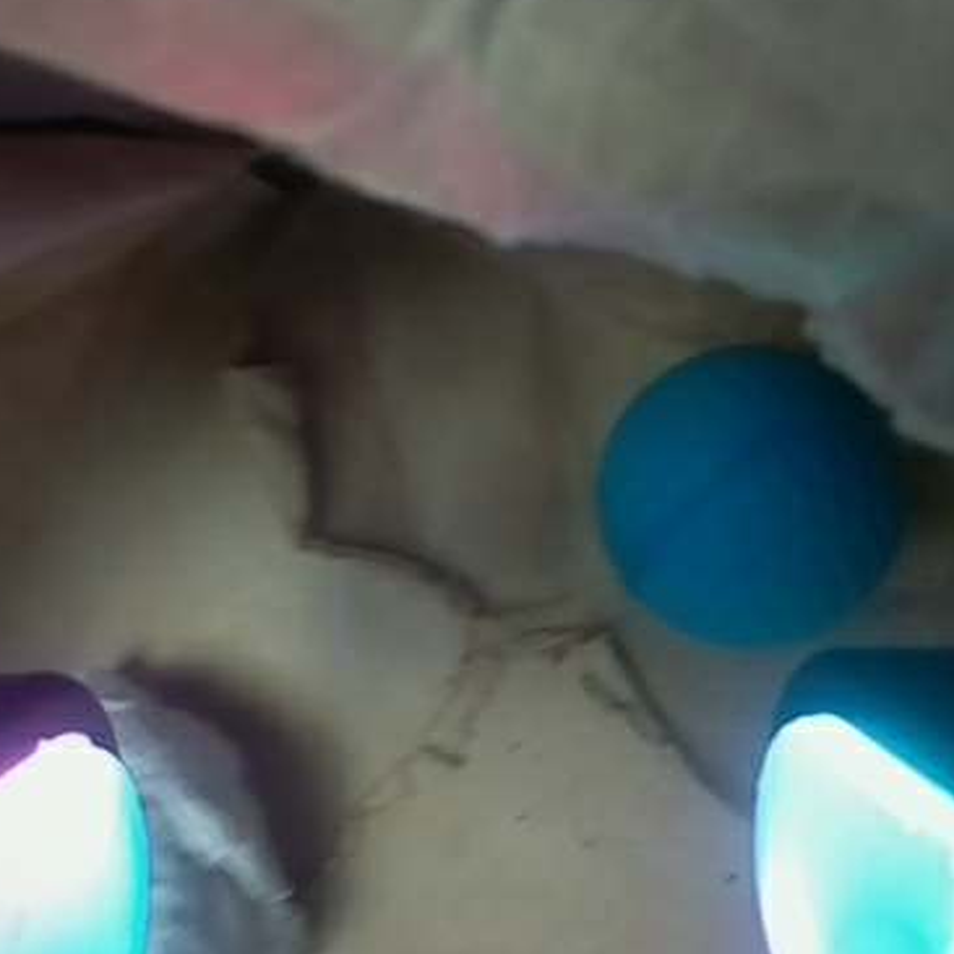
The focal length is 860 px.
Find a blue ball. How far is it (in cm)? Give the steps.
Pixel: (751, 473)
Edge pixels: (643, 390), (855, 602)
Size in the image = √((855 - 643)² + (602 - 390)²) = 300 px
Physical size ≈ 3.7 cm
Depth = focal length · physical size / size in the image = 860 · 3.7 / 300 = 10.6 cm
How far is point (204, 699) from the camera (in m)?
0.143
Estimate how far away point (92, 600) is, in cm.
14.4
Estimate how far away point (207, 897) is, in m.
0.115
